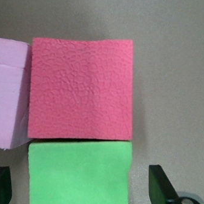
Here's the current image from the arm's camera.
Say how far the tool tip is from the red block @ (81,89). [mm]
65 mm
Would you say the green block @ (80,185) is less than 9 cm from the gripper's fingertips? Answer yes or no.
yes
